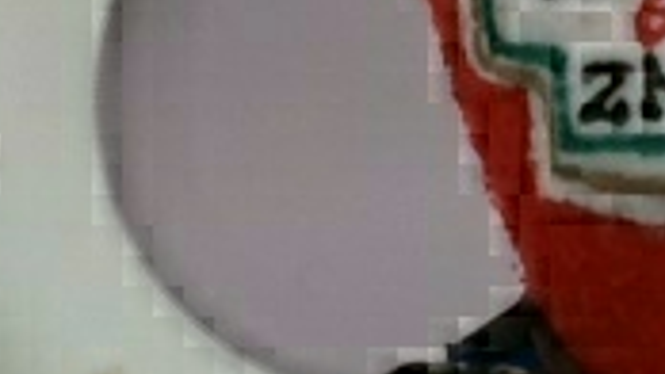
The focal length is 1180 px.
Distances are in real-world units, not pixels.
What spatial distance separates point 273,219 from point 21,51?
0.12 m

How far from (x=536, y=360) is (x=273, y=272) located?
363 millimetres

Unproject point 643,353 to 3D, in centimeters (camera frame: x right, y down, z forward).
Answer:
(3.4, 1.8, 12.6)

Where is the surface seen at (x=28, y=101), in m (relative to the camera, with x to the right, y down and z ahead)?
(-0.121, -0.035, 0.499)

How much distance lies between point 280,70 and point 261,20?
0.02 metres

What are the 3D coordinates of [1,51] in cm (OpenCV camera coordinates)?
(-13.1, -5.5, 49.8)

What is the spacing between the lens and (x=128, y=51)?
489mm

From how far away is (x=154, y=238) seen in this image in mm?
494

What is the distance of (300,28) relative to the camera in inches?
19.06

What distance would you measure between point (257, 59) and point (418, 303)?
120 millimetres

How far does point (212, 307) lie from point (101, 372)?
0.173 feet

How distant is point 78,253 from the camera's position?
19.75 inches

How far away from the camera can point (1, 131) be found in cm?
50.2

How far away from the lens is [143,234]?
49.4cm

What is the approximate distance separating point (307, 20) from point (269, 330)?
0.13 meters

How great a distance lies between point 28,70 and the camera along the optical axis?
0.50 m

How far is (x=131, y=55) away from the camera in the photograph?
48.9 cm

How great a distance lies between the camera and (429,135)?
0.48 meters
